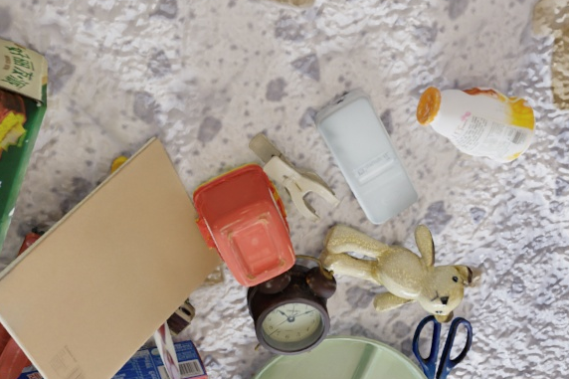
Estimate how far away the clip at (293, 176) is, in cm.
84.5
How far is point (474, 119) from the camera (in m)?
0.81
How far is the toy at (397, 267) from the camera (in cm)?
91.6
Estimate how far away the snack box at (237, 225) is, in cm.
83.9
